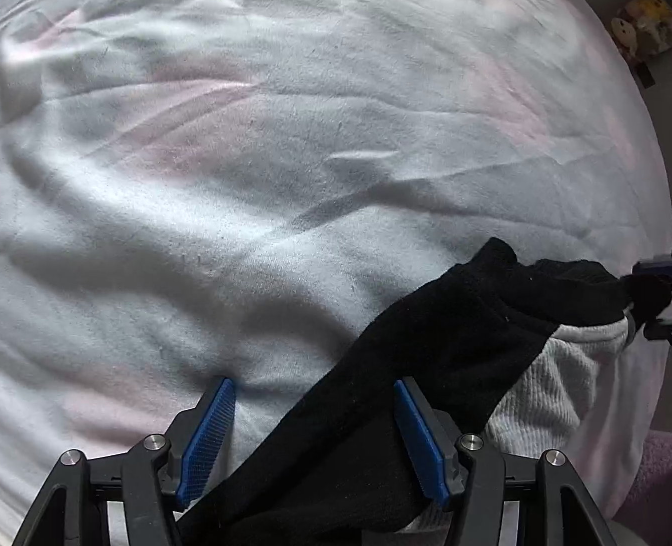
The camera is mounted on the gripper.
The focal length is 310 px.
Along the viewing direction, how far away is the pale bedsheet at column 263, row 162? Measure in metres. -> 0.113 m
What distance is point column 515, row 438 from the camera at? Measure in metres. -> 0.095 m
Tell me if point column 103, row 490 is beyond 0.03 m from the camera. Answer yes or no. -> yes
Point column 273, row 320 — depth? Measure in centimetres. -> 11.0 cm
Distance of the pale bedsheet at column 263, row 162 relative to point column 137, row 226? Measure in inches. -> 2.2 in
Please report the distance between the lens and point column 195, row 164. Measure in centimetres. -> 10.8 cm
